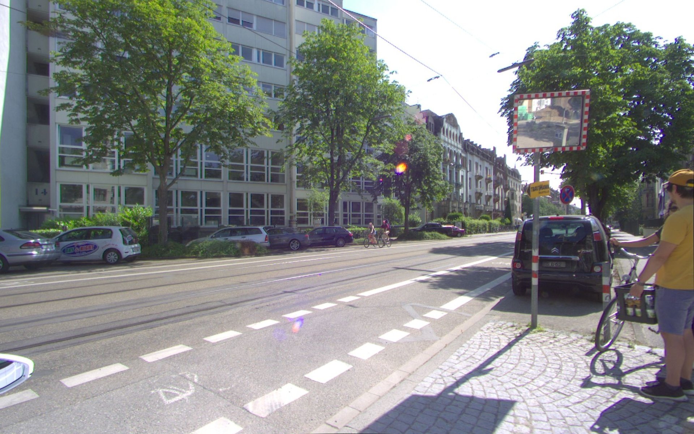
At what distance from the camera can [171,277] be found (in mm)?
9666

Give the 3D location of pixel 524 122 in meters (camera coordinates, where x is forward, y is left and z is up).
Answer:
(4.63, -2.31, 1.26)

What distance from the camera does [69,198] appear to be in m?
26.2

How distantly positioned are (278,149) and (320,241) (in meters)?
11.7

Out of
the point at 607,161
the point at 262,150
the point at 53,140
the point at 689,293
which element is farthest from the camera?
the point at 262,150

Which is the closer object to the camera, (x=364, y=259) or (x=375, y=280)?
(x=375, y=280)

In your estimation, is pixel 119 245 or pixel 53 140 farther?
pixel 53 140

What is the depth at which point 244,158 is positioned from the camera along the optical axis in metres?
30.6

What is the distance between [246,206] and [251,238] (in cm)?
1228

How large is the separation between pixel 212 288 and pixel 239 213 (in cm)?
2355

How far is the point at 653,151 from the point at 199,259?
84.2ft

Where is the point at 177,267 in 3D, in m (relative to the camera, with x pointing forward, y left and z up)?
(12.53, 6.00, -1.47)

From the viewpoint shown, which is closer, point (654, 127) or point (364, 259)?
point (364, 259)

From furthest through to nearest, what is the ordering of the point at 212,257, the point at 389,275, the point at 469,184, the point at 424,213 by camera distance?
1. the point at 469,184
2. the point at 424,213
3. the point at 212,257
4. the point at 389,275

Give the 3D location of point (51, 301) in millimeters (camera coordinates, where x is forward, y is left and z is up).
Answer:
(6576, 5479, -1378)

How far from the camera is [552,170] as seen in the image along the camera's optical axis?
31.6 meters

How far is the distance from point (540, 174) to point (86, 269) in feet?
111

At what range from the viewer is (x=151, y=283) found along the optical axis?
8.56 metres

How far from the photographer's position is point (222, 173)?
29.8 metres

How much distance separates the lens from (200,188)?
2895 cm

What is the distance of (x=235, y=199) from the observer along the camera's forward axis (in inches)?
1362

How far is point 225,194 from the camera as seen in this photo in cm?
2984

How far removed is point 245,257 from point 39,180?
21816 millimetres
